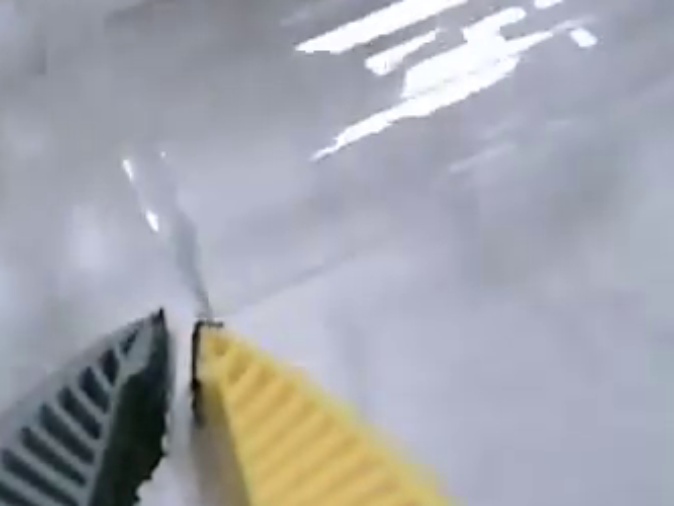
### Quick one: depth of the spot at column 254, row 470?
11 cm

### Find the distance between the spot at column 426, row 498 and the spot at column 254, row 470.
2 cm

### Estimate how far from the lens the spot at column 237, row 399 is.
12 cm

